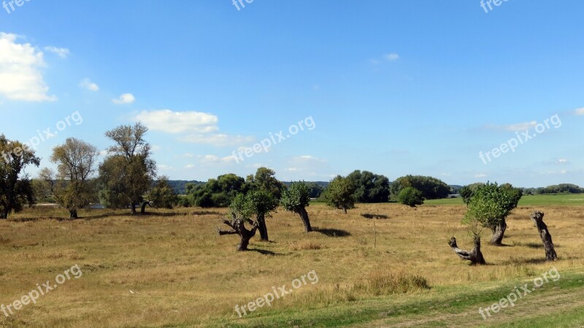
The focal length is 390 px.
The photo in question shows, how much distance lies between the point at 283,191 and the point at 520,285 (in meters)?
36.9

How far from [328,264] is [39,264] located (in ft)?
68.5

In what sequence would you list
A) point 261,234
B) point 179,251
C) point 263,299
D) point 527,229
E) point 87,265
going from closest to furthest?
point 263,299 → point 87,265 → point 179,251 → point 261,234 → point 527,229

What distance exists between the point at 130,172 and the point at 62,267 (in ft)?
162

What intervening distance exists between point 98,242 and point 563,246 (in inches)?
1717

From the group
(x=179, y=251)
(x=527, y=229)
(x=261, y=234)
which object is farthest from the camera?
(x=527, y=229)

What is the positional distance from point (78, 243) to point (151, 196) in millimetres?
38246

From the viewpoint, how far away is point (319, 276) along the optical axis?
83.6 feet

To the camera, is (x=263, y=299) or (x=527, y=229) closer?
(x=263, y=299)

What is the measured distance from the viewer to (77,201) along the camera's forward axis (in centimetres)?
6544

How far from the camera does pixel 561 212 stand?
2938 inches

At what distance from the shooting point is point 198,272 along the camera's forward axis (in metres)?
26.2

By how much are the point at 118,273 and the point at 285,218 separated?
127ft

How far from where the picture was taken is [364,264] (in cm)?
2928

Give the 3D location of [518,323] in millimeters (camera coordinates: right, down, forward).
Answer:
(6688, 4696, 11438)

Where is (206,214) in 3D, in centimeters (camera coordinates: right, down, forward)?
(-1549, 910, 7000)

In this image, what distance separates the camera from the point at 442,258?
31.9 meters

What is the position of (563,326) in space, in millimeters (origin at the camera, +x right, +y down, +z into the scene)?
(7368, 4403, 10531)

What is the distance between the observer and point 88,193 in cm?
6850

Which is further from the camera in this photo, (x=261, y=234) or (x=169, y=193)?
(x=169, y=193)

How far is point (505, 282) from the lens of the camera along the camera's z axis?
61.1ft

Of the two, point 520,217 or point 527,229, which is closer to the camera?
point 527,229

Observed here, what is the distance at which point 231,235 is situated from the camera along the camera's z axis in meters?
44.7
